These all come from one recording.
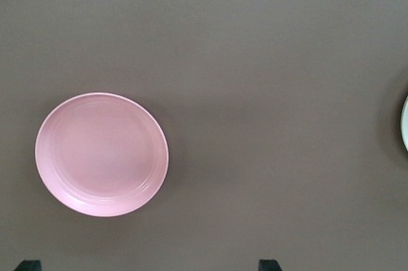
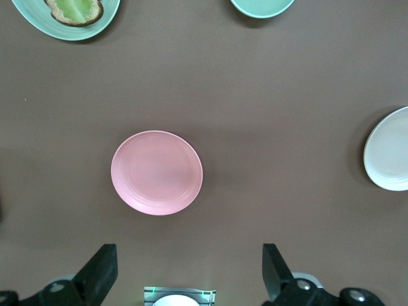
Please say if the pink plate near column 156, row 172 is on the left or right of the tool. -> Left
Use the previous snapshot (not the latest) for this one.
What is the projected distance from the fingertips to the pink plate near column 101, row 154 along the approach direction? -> Roughly 0.409 m
